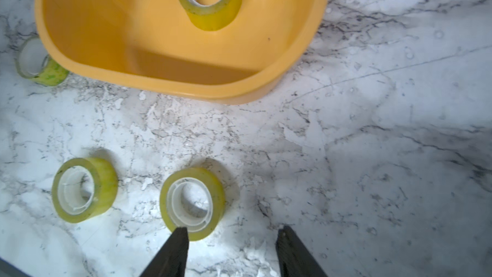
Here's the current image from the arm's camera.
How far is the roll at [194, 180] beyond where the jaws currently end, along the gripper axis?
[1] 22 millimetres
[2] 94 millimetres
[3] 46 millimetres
[3]
